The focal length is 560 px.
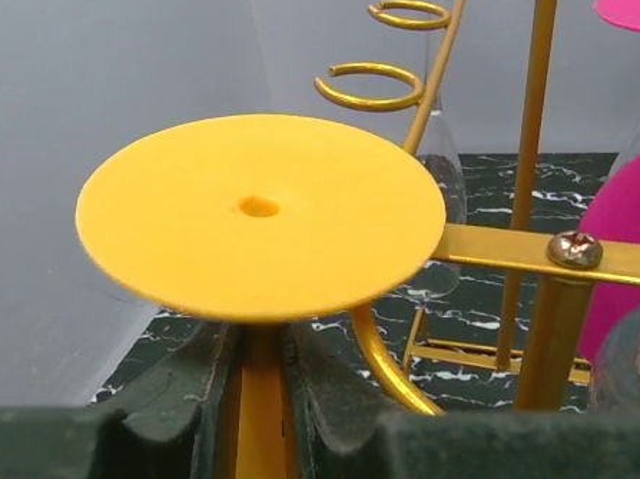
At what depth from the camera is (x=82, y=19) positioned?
55.7 cm

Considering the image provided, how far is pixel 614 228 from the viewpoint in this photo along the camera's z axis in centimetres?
26.3

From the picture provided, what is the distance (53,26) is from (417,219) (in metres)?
0.538

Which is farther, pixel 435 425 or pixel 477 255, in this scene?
pixel 477 255

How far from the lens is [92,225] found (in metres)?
0.103

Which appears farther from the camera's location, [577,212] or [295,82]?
[295,82]

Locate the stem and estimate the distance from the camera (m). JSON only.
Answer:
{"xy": [265, 473], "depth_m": 0.117}

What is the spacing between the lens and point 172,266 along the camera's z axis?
9.7cm

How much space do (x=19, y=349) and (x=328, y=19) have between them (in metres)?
0.614

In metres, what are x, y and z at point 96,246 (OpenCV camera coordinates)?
(-0.040, 0.001, 0.098)

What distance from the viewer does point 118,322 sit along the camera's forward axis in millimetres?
609

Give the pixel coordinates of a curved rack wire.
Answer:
(382, 362)

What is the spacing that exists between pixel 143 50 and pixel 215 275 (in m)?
0.627

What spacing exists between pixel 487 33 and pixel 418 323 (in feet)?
1.478

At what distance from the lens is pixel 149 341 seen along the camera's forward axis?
1.987ft

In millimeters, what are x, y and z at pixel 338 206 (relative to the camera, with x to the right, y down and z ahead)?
(4, -7, 115)

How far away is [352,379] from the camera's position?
0.095 metres

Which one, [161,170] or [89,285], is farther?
[89,285]

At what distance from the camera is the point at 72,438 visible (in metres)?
0.038
